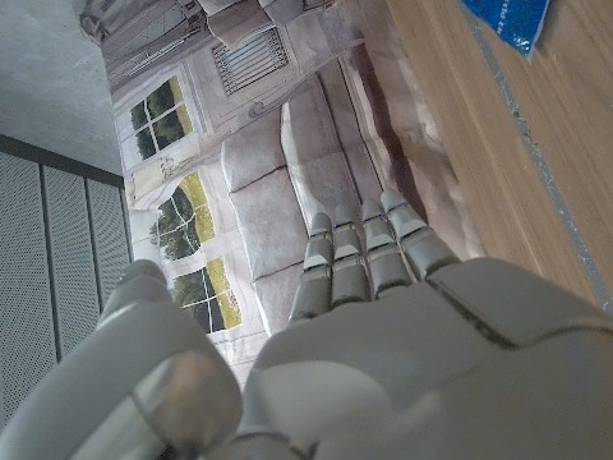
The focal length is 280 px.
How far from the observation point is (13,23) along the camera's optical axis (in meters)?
0.901

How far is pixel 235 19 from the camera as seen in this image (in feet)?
2.587

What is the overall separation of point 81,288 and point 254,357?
1.176m

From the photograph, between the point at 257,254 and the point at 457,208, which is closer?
the point at 457,208

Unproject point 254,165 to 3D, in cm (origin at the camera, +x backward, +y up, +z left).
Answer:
(-61.5, 12.6, 10.9)

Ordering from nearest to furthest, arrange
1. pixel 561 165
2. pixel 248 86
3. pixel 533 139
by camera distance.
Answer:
1. pixel 561 165
2. pixel 533 139
3. pixel 248 86

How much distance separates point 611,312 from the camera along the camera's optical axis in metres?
0.245

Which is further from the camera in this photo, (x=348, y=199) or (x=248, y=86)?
(x=248, y=86)

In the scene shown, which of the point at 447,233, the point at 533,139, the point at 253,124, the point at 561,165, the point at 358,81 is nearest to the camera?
the point at 561,165

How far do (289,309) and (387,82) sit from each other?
482 mm

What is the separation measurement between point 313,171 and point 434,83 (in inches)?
10.42

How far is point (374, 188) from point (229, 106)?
45.0cm

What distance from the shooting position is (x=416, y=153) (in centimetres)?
56.6

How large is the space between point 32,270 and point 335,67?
4.506ft

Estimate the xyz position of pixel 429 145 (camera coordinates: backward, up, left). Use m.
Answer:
(-0.576, 0.160, -0.253)

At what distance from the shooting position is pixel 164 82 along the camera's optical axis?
0.839 m

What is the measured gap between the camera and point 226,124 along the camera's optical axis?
2.484ft

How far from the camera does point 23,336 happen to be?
3.580 ft

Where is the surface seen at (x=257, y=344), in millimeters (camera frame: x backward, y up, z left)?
(-586, -217, 100)

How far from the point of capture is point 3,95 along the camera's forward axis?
1100 mm

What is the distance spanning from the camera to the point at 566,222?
26.9cm

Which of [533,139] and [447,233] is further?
[447,233]

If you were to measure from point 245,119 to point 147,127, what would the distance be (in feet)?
1.046
